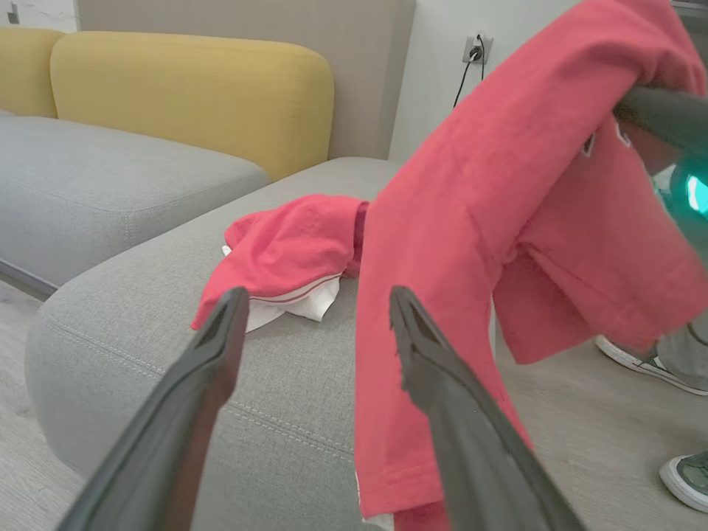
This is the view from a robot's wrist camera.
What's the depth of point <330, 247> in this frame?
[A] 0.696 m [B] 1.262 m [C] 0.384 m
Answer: [C]
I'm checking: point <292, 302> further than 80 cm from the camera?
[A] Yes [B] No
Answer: [B]
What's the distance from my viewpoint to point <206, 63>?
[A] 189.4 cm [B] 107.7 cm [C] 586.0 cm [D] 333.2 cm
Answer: [B]
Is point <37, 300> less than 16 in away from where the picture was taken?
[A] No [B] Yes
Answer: [A]
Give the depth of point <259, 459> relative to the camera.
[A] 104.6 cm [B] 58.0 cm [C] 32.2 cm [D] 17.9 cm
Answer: [C]
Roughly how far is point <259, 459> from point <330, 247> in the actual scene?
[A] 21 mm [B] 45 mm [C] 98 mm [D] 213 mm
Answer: [D]
